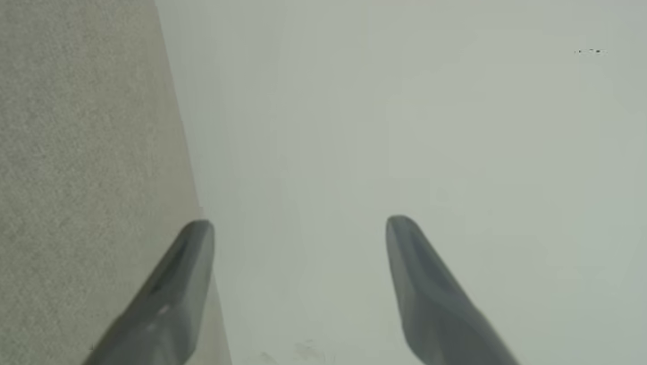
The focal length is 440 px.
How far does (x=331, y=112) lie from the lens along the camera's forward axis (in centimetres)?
64.3

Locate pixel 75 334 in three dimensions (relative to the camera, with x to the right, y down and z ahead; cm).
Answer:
(-12.9, 7.9, 22.2)

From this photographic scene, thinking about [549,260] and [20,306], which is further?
[549,260]

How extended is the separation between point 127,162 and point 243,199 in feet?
1.427

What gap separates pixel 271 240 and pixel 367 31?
379mm

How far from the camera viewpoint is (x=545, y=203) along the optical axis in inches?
28.74

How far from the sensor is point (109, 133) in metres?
0.265

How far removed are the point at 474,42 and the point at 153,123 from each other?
1.462ft

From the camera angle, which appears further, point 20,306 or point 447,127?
point 447,127

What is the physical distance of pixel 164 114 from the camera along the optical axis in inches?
14.01

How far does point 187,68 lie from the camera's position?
609 millimetres

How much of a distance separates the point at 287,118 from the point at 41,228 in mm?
468

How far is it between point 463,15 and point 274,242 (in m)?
0.459

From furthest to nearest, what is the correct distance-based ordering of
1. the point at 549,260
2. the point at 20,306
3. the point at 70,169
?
the point at 549,260 > the point at 70,169 > the point at 20,306

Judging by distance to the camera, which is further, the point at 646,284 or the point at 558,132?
the point at 646,284

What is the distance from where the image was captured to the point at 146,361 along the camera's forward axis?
7.0 cm

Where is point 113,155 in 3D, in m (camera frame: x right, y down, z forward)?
(-0.129, -0.017, 0.268)

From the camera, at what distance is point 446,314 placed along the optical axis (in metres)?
0.077

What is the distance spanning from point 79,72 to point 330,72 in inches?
16.29

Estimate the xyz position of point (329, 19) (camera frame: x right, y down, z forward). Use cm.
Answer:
(0.7, -21.1, 57.7)

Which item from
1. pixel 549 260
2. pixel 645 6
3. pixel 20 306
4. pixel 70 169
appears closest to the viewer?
pixel 20 306

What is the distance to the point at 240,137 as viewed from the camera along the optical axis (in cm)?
66.3

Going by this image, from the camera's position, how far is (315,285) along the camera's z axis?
32.40 inches
